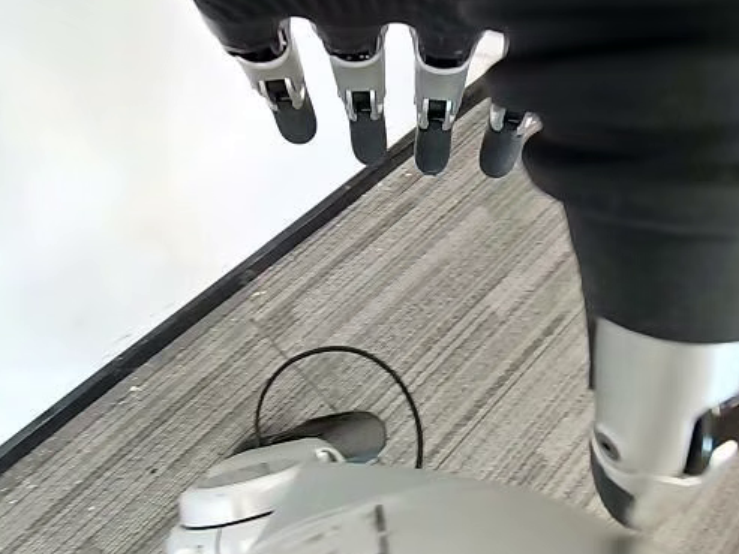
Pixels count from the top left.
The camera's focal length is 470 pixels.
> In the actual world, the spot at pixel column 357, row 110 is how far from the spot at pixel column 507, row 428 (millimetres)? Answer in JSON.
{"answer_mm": 558}
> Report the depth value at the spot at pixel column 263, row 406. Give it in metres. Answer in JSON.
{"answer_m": 0.580}
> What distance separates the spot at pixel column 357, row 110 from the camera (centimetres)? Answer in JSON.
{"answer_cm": 16.9}
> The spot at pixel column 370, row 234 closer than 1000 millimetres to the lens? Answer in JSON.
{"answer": true}
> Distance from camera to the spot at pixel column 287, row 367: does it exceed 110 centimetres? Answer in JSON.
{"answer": false}
